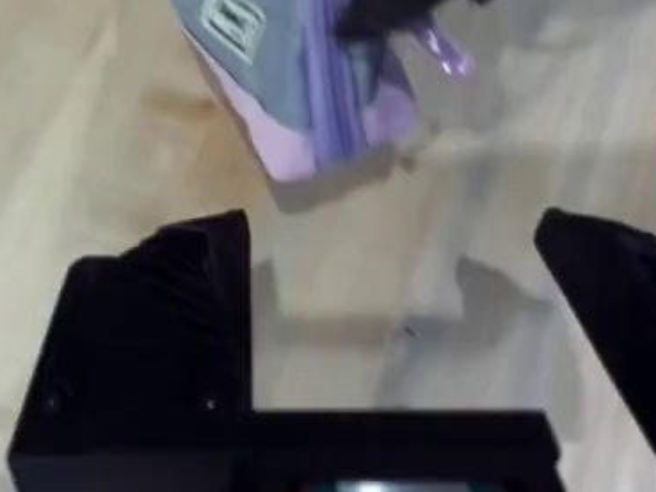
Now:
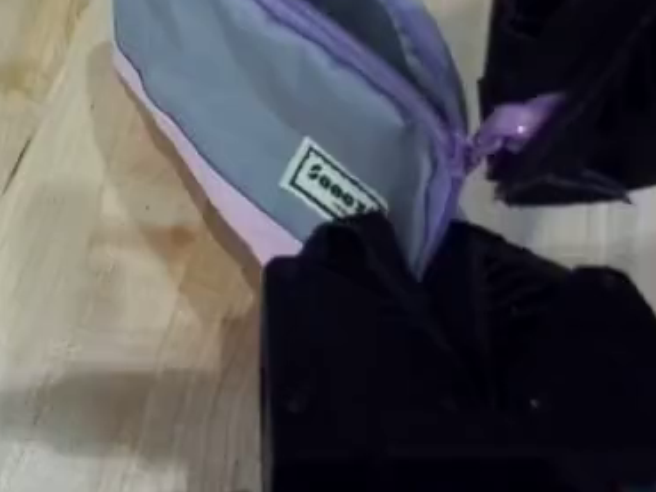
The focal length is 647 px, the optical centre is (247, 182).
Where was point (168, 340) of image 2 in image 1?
[186, 180]
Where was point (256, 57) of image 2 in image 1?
out of view
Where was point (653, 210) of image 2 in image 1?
[626, 121]
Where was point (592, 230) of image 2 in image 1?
[561, 133]
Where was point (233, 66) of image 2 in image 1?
out of view
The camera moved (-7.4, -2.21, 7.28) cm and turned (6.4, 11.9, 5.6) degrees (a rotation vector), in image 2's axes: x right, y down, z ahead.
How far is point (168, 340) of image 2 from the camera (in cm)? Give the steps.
Same point in image 1: (186, 180)
Lens distortion: small
Without the rotation = (186, 180) rotated by (-6.4, -11.9, -5.6) degrees = (49, 267)
Parallax in x = 49 - 168 = -119 px
Pixels from centre = 49 - 247 = -198 px
Depth = (focal length * move right - pixels from centre * move ahead) / parallax = (647 * (-7.4) - (-198) * 7.28) / (-119) = (-4787.8 - (-1441.44)) / (-119) = -3346.36 / (-119) = 28.1 cm
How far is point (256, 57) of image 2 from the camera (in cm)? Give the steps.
Same point in image 1: out of view, so can't triangulate
Depth by eye ~ 20.4 cm
